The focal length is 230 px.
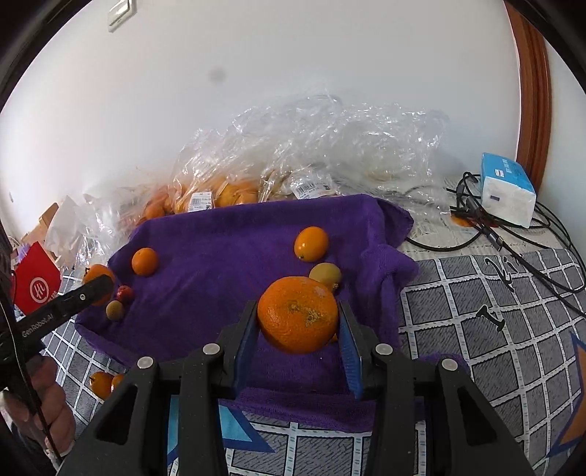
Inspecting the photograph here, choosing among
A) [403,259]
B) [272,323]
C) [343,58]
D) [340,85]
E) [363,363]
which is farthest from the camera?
[340,85]

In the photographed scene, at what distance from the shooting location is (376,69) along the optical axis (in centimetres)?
23.8

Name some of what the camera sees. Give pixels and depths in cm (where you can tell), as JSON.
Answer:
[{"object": "red package", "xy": [34, 287]}, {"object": "oval orange fruit", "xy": [311, 243], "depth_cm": 21.5}, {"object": "yellowish fruit", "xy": [325, 275], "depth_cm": 18.2}, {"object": "blemished orange", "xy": [296, 314], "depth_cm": 10.0}]

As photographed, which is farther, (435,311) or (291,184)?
(291,184)

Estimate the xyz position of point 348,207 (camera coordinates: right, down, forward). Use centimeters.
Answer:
(5.6, -4.7, 24.6)

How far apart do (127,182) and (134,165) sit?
64mm

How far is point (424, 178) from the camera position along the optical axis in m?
0.278

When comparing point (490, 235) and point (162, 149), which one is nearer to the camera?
point (490, 235)

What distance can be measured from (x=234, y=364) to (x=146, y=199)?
16.62 inches

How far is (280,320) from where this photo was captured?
0.324ft

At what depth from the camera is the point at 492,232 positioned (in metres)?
0.202

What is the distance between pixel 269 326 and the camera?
0.100m

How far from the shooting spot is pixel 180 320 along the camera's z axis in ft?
0.638

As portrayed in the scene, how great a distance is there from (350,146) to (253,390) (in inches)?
11.78

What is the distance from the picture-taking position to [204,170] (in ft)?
1.139

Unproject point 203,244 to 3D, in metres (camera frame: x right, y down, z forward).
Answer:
(-0.125, -0.007, 0.284)

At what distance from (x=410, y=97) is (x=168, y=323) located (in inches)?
17.20

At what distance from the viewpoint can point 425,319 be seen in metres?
0.159
